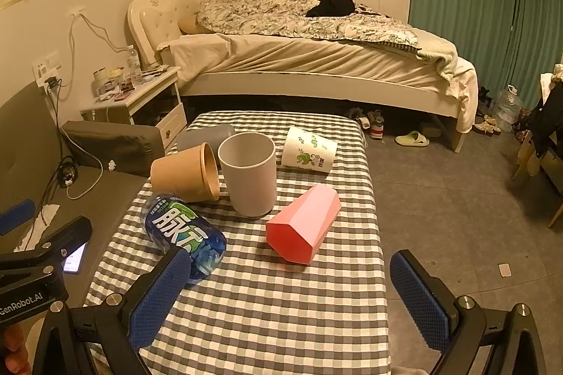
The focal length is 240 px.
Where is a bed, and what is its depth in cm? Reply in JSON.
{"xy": [314, 62], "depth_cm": 115.5}
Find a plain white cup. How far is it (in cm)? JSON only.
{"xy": [249, 176], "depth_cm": 27.6}
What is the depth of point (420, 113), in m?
1.581
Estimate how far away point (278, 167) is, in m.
0.419
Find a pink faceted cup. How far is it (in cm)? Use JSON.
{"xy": [305, 224], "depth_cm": 25.7}
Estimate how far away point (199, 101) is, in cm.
159.4
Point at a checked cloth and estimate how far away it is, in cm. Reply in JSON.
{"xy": [275, 326], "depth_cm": 22.5}
